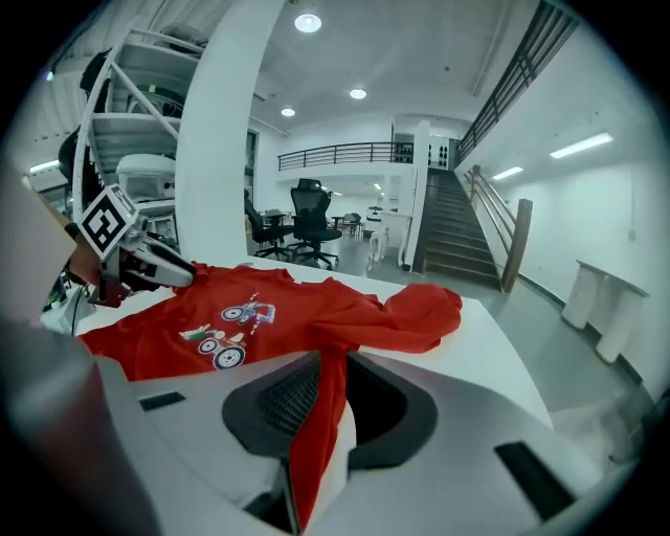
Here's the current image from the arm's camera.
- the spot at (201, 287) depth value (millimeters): 288
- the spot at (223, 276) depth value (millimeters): 351
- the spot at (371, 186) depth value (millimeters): 5933
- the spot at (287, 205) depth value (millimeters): 6853
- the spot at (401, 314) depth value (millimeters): 217
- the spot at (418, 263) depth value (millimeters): 1967
